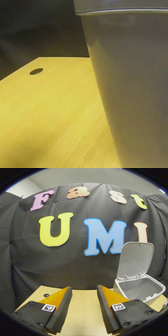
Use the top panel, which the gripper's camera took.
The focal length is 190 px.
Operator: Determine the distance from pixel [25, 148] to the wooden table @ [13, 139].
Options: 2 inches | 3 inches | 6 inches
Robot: 2 inches
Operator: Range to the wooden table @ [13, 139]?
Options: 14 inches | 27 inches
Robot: 14 inches
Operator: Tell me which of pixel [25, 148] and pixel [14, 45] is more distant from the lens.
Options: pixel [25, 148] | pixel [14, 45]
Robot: pixel [14, 45]
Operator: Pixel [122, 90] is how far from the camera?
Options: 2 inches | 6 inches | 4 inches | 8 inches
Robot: 6 inches
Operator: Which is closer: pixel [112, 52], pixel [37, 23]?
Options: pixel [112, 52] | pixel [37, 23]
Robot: pixel [112, 52]
